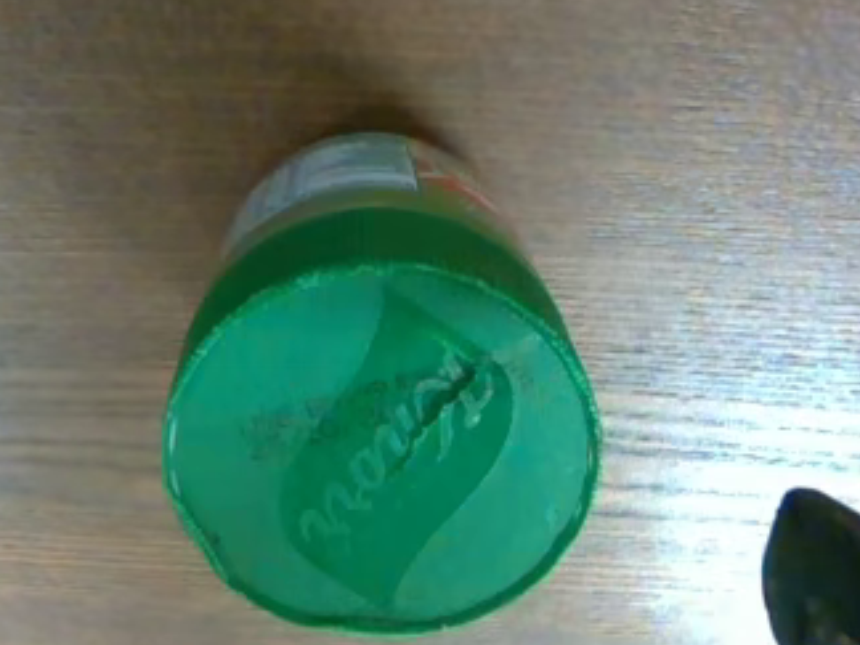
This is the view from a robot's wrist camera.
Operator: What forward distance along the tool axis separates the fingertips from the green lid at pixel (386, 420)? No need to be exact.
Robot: Something like 3 centimetres.
